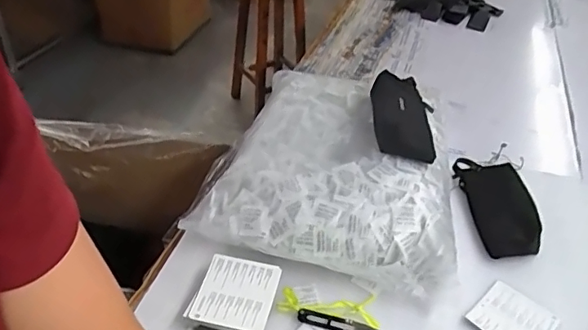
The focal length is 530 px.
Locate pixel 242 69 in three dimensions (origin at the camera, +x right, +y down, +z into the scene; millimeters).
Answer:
(-238, -437, 2444)

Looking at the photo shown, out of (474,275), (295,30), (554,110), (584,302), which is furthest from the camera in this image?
(295,30)

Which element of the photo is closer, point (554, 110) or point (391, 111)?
point (391, 111)

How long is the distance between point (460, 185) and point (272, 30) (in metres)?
1.831

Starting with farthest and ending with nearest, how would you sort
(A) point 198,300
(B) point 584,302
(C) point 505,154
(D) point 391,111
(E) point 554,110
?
(E) point 554,110 → (C) point 505,154 → (B) point 584,302 → (D) point 391,111 → (A) point 198,300

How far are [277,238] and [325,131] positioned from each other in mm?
226

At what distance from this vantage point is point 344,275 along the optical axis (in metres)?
0.704

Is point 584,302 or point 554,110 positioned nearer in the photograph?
point 584,302

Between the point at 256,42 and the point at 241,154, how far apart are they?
158.0cm

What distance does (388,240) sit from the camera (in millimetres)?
696

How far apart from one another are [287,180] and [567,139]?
0.719 meters

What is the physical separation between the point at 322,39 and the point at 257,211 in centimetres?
80.4

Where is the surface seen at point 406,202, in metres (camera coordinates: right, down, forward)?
(0.153, 0.051, 0.726)

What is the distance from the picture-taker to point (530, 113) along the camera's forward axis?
1.318 m

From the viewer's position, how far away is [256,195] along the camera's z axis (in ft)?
2.421

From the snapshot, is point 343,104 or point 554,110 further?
point 554,110

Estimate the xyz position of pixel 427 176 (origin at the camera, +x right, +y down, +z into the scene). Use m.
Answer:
(0.196, 0.017, 0.780)

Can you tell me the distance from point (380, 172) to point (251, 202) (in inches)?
7.36

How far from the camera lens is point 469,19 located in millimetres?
1542

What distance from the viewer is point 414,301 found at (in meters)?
0.682

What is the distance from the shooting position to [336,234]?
2.304ft

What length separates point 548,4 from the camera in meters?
1.819

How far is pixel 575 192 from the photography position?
3.071ft
